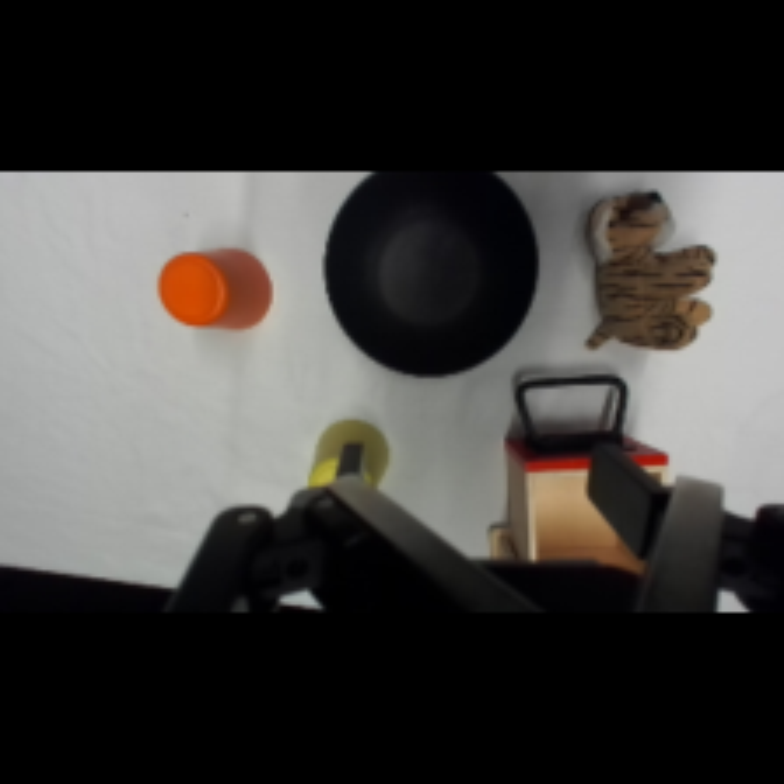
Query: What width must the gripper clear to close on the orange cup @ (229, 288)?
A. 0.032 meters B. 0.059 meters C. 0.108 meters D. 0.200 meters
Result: B. 0.059 meters
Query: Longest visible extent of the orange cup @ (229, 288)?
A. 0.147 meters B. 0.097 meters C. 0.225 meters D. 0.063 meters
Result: B. 0.097 meters
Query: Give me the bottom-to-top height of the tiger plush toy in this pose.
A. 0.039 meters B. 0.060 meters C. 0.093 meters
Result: B. 0.060 meters
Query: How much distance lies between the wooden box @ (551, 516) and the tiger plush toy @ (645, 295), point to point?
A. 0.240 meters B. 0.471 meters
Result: A. 0.240 meters
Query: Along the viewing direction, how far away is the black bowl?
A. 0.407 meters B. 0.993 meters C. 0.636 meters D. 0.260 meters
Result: A. 0.407 meters
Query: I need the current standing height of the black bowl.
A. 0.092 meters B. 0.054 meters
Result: B. 0.054 meters
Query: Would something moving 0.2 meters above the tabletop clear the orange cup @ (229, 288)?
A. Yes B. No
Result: A. Yes
